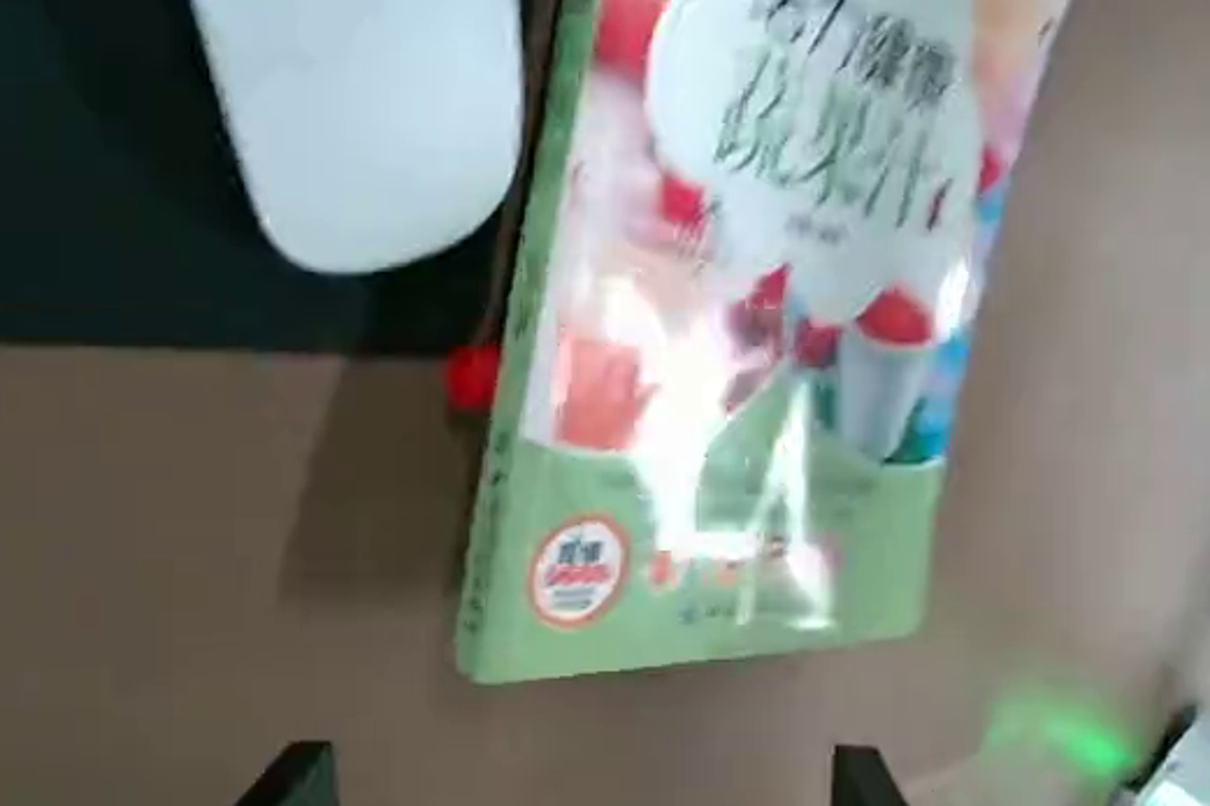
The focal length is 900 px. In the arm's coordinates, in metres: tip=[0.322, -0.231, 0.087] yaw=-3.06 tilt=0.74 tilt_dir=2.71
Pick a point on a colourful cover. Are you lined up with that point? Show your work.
Colourful cover: at (790, 96)
Spot straight below the gripper: (377, 546)
Error right in the image ≈ 0.118 m
Error up in the image ≈ 0.097 m
Image right, in the arm's axes = (cos(yaw), sin(yaw)) = (cos(-3.06), sin(-3.06)) = (-0.997, -0.082)
Image up, in the arm's axes = (-sin(yaw), cos(yaw)) = (0.082, -0.997)
Move = error right · image right + error up · image up = 0.118 · (-0.997, -0.082) + 0.097 · (0.082, -0.997) = (-0.110, -0.106) m
Goal = tip + move = (0.322, -0.231) + (-0.110, -0.106) = (0.212, -0.337) m
Length of the move = √((-0.110)² + (-0.106)²) = 0.153 m
Lined up (within 0.02 m)? 0.153 ≥ 0.02, so no
